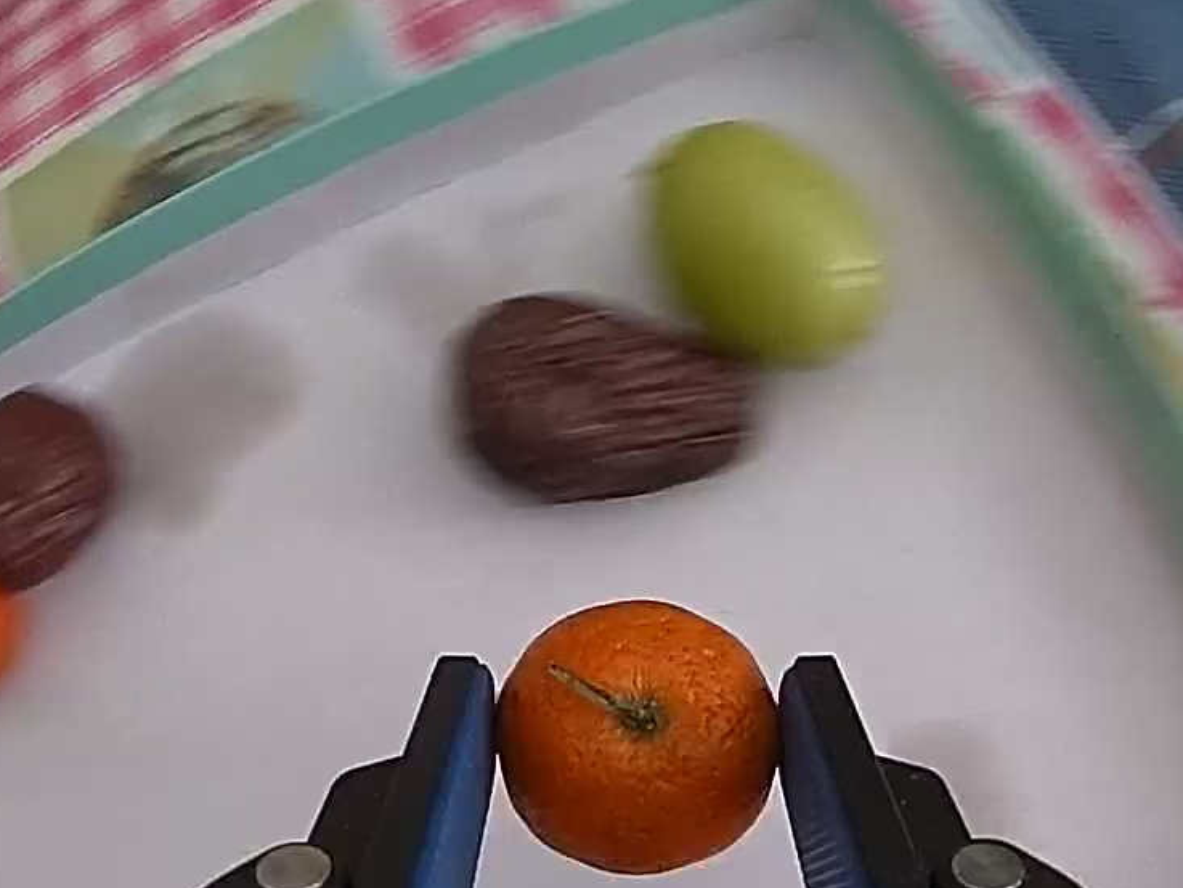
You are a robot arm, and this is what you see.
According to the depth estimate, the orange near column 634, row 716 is 103 millimeters from the camera.
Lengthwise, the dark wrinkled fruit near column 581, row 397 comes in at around 50 millimeters.
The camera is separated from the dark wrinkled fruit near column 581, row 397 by 162 millimeters.
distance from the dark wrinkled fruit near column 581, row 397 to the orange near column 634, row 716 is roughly 69 millimeters
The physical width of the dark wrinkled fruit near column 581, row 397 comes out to 33 millimeters.
